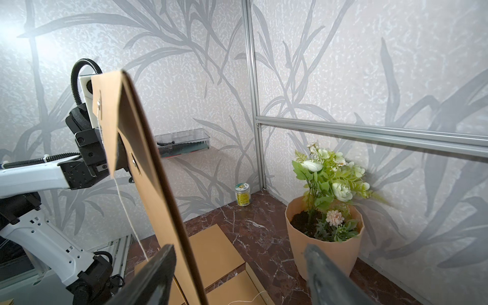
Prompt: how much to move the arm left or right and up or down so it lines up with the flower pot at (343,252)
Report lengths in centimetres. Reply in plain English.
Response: Correction is 24.7 centimeters to the right and 29.0 centimeters down.

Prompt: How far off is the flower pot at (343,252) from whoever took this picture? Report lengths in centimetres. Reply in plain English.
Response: Around 40.7 centimeters.

